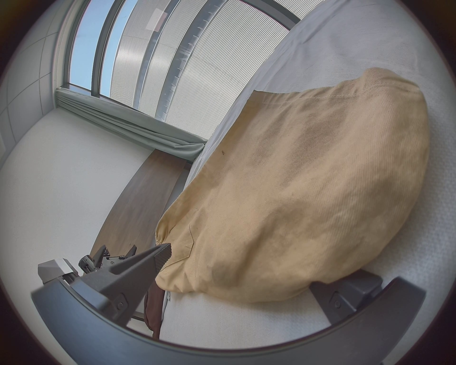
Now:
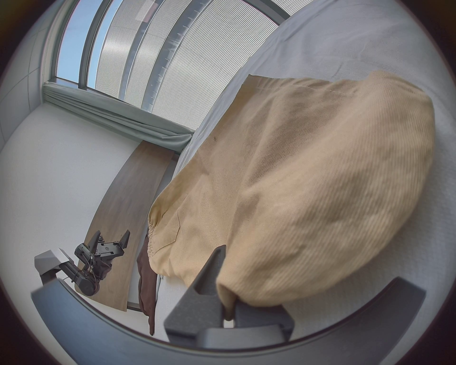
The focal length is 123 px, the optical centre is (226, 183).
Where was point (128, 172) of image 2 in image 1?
[140, 181]
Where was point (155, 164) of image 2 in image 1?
[167, 173]
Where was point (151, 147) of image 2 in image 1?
[163, 156]
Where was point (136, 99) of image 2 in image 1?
[150, 108]
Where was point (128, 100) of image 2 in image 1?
[141, 109]
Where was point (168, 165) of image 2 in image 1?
[181, 175]
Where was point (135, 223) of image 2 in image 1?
[144, 233]
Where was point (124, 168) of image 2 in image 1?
[135, 176]
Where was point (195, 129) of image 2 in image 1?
[207, 138]
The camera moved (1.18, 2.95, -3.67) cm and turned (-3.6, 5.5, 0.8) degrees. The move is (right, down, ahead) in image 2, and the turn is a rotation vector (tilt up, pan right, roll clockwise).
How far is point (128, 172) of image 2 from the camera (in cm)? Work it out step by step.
Match in image 1: (140, 181)
Lens distortion: too large to triangulate
Estimated depth ≈ 91.7 cm
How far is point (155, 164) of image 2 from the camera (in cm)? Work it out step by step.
Match in image 1: (167, 173)
Lens distortion: too large to triangulate
Estimated depth ≈ 111.2 cm
